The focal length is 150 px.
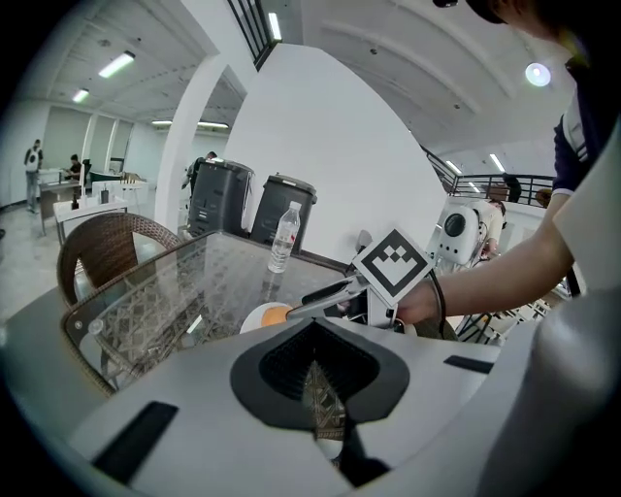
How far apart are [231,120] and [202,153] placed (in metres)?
1.814

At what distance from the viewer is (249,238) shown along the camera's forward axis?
60.09 inches

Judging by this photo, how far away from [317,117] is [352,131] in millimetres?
544

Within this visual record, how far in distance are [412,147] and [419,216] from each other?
1.176 metres

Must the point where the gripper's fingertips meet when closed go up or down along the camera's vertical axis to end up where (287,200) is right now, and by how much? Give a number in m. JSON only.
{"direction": "up", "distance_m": 0.518}

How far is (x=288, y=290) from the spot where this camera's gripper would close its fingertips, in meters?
0.312

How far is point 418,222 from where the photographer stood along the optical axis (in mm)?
2211

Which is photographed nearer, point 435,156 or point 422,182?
point 422,182

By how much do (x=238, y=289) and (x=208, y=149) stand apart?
5625 millimetres

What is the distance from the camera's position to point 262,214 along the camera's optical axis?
4.735 ft

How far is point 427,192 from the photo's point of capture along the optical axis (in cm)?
203.5

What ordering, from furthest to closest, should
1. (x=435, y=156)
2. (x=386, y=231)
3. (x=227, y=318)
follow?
1. (x=435, y=156)
2. (x=227, y=318)
3. (x=386, y=231)

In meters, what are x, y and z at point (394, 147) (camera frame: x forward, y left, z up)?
(1.817, -1.288, 1.554)

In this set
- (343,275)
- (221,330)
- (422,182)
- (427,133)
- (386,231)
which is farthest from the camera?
(427,133)

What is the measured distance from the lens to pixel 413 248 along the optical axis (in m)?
0.131

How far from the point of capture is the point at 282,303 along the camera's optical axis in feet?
1.147

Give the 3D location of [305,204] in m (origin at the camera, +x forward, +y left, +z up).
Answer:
(1.421, 0.055, 0.433)

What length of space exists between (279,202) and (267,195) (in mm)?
153

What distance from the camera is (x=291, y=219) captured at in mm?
412

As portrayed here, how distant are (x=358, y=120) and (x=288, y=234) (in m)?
2.370

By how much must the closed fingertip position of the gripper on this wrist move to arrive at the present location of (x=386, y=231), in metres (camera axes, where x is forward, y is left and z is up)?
(0.034, -0.072, 0.071)

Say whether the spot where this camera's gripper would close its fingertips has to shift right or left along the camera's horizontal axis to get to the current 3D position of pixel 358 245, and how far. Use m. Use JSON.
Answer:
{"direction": "right", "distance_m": 0.592}

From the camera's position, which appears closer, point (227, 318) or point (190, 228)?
point (227, 318)

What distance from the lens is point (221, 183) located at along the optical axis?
1301 mm

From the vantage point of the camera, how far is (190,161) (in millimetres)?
3702

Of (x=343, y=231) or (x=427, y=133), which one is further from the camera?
(x=427, y=133)

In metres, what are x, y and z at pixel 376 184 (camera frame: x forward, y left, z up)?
(2.020, -1.006, 0.957)
